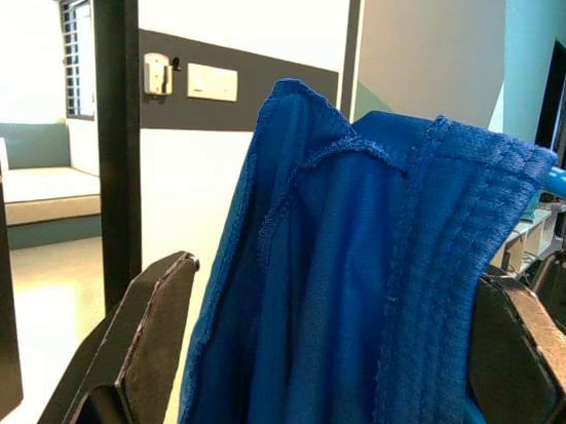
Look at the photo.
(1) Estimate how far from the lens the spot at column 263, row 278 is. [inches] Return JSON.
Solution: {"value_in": 4.7}
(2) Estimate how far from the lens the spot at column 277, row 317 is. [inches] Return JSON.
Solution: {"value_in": 4.5}
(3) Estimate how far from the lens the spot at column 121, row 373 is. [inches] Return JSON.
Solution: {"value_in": 2.7}
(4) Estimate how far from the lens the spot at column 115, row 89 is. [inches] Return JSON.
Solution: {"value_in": 35.0}
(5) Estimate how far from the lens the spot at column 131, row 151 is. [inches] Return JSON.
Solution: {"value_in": 35.2}
